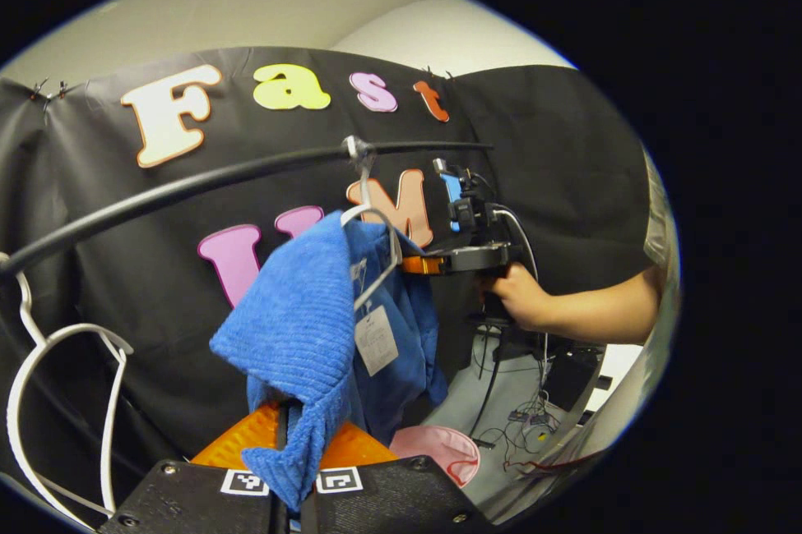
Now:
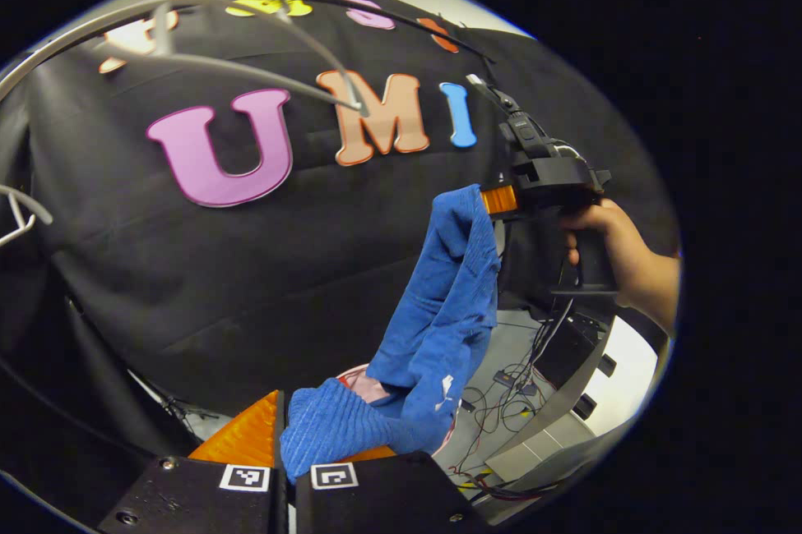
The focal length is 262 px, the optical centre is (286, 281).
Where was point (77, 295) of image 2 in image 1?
[138, 399]
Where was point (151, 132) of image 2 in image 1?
[202, 251]
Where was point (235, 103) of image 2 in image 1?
[278, 223]
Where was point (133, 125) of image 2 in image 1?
[183, 241]
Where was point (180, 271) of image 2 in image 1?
[238, 377]
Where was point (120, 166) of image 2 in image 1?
[175, 282]
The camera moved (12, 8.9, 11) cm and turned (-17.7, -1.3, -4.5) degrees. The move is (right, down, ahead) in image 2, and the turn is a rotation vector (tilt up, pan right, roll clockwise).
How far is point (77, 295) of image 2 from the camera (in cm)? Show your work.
Same point in image 1: (138, 399)
Lens distortion: too large to triangulate
Depth by eye: about 48.5 cm
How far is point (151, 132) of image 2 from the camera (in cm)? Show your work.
Same point in image 1: (202, 251)
Lens distortion: too large to triangulate
Depth by eye: about 41.6 cm
